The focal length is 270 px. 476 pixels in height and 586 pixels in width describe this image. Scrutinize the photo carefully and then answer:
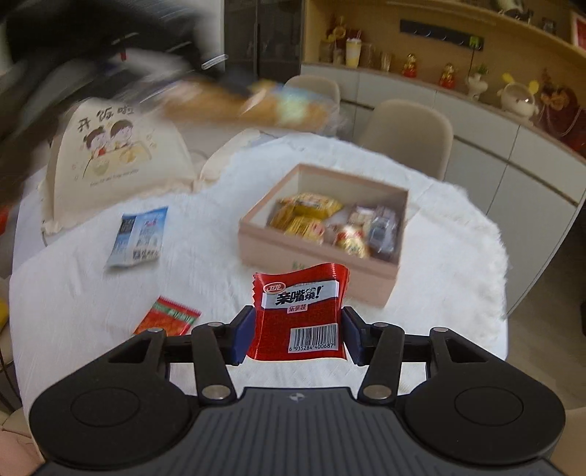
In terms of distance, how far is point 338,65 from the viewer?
4.137 ft

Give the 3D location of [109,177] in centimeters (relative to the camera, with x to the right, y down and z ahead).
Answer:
(-38.8, -14.5, 45.8)

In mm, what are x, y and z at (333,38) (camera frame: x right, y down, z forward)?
(226, -1277, 1308)

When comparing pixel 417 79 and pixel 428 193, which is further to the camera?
pixel 417 79

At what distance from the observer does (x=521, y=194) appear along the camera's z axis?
35.50 inches

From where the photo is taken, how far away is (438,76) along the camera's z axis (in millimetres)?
1103

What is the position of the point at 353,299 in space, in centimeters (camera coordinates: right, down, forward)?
(7.0, 6.4, 32.5)

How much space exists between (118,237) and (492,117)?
1.342 metres

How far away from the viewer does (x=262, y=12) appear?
1.327 meters

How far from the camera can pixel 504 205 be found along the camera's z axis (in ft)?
3.256

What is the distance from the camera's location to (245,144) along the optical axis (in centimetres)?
69.6

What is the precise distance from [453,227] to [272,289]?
44.1 cm

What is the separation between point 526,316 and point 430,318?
1560 millimetres

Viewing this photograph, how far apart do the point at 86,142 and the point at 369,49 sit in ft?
4.848

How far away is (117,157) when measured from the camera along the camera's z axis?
1.505 feet

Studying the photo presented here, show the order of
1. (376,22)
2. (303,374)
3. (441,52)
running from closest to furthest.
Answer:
1. (303,374)
2. (441,52)
3. (376,22)

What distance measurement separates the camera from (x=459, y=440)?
3.6cm

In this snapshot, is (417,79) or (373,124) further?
(417,79)

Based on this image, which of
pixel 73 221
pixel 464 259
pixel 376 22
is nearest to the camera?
pixel 464 259

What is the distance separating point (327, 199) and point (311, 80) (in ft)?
3.900

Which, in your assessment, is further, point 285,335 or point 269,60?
point 269,60

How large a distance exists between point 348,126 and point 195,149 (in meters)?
0.970

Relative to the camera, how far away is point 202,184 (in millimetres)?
515
